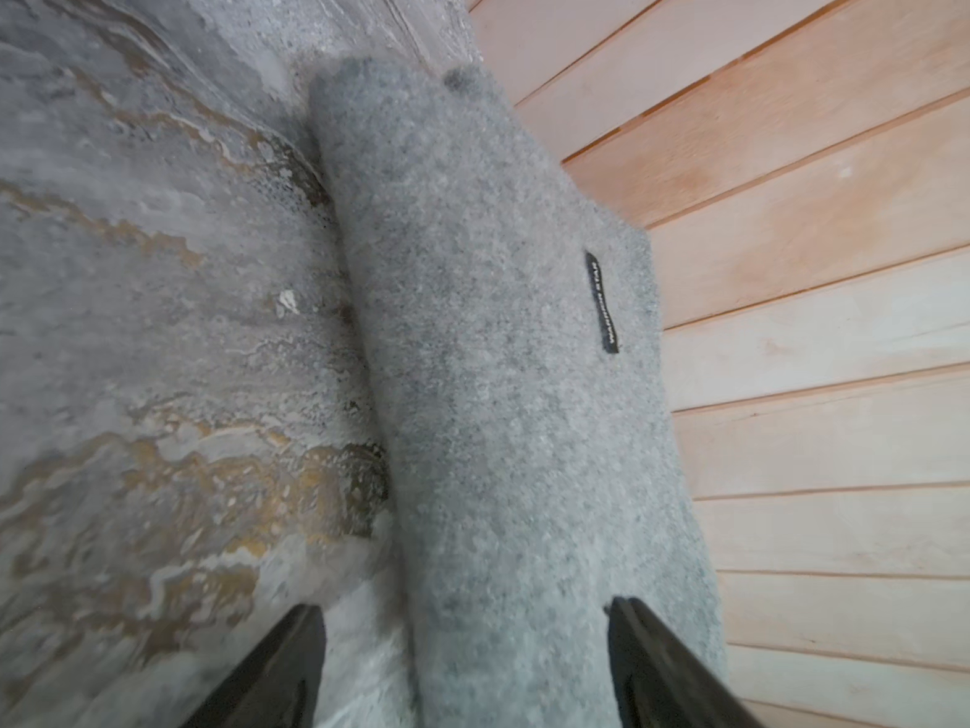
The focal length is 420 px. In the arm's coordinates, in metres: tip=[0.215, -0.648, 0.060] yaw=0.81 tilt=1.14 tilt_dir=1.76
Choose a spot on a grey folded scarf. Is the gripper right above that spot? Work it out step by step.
Grey folded scarf: at (501, 332)
Going straight down, the gripper lands at: (361, 602)
Gap right in the image ≈ 0.014 m
Gap up in the image ≈ 0.072 m
Image right, in the arm's axes = (cos(yaw), sin(yaw)) = (cos(0.81), sin(0.81)) = (0.689, 0.724)
Image up, in the arm's axes = (-sin(yaw), cos(yaw)) = (-0.724, 0.689)
Move = gap right * image right + gap up * image up = 0.014 * (0.689, 0.724) + 0.072 * (-0.724, 0.689) = (-0.042, 0.060) m
Target = tip + move = (0.215, -0.648) + (-0.042, 0.060) = (0.173, -0.588) m
Distance to move = sqrt((-0.042)^2 + 0.060^2) = 0.073 m
Lined up (within 0.02 m)? 0.073 >= 0.02, so no
